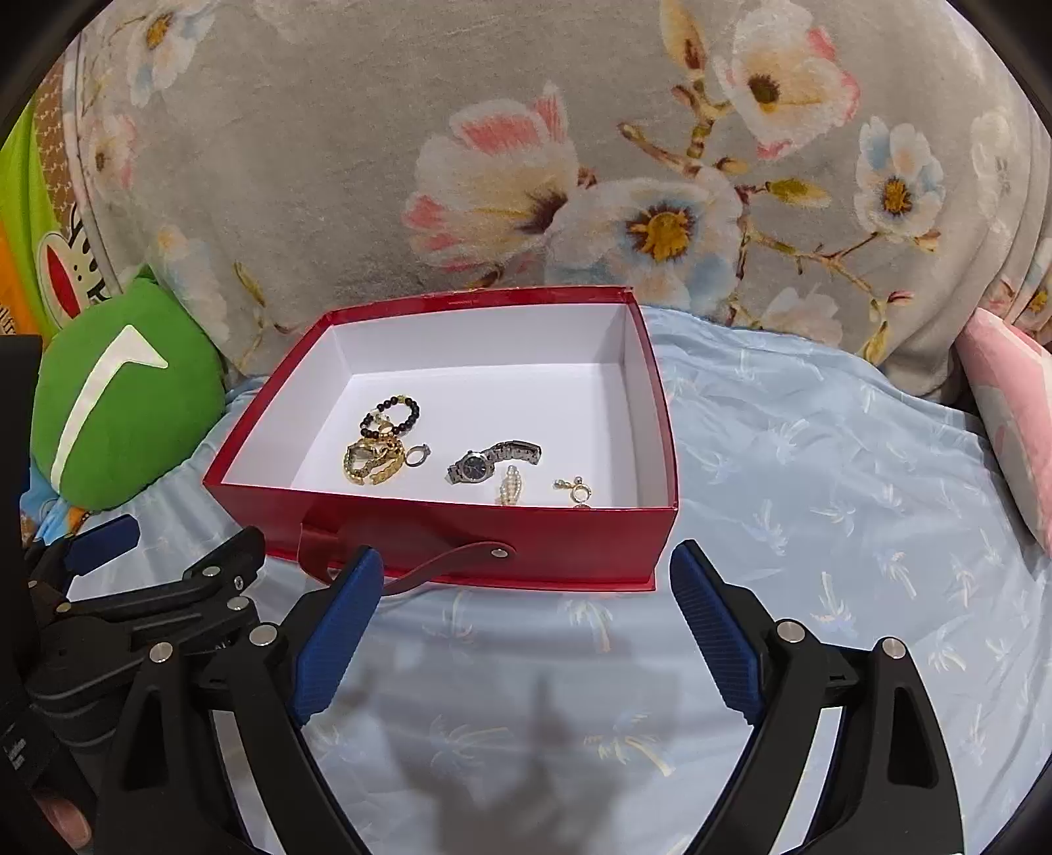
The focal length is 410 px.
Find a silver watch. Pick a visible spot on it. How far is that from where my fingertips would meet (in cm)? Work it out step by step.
Where the fingertips would meet: pixel (531, 554), depth ≈ 12.9 cm
Silver watch: pixel (473, 467), depth ≈ 32.8 cm
Ahead = object depth - fingertip depth = 32.8 - 12.9 = 19.9 cm
Right of the fingertips ≈ -4.6 cm
Down from the fingertips ≈ -1.6 cm
Total distance = √(ahead² + right² + down²) = √(19.9² + (-4.6)² + (-1.6)²) = 20.5 cm
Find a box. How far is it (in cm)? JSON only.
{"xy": [557, 369], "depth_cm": 41.9}
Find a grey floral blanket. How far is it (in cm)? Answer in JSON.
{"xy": [823, 170], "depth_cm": 26.4}
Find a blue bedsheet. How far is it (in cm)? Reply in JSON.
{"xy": [509, 723], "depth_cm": 18.7}
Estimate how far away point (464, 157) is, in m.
0.305
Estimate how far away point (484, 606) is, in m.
0.249
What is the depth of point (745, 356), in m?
0.382
